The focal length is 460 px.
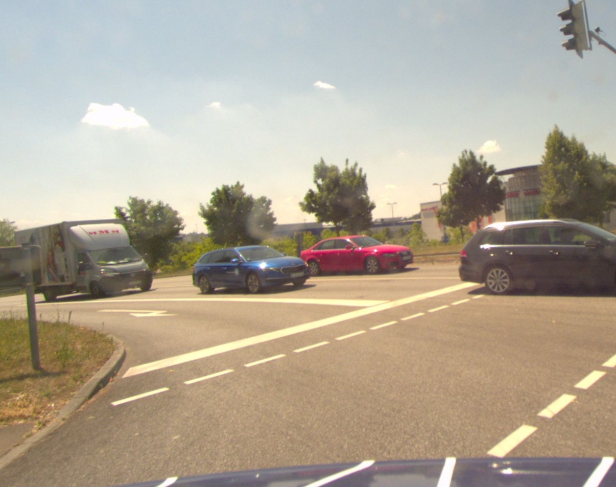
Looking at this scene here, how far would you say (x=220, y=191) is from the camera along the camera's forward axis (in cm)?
5134

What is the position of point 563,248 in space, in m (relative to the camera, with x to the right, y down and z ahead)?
(4.81, 0.12, 7.94)

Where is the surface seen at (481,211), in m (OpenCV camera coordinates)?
(15.02, -2.79, 38.09)

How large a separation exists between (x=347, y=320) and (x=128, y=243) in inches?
672

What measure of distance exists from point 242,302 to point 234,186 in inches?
1486

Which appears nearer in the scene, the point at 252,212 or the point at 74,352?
the point at 74,352

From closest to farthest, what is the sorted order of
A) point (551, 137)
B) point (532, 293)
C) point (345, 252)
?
point (532, 293) → point (345, 252) → point (551, 137)

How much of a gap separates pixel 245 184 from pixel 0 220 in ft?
123

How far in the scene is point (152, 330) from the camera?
1123cm

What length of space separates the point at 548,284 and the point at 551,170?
27640 millimetres

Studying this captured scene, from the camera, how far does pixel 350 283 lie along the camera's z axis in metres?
15.5

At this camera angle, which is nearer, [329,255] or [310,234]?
[329,255]

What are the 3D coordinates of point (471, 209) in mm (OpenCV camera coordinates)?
(14161, -2926, 38610)

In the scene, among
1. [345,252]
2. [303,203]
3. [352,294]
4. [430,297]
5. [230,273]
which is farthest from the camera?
[303,203]

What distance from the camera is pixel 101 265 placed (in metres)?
22.3

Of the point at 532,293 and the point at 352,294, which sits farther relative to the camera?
the point at 352,294

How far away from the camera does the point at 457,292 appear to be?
9.38 metres

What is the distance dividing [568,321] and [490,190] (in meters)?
33.3

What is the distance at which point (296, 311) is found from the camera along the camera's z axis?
1109cm

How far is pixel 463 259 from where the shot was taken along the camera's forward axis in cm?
940

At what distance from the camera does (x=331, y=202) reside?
128 feet

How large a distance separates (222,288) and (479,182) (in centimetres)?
2814

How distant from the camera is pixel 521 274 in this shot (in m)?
8.27
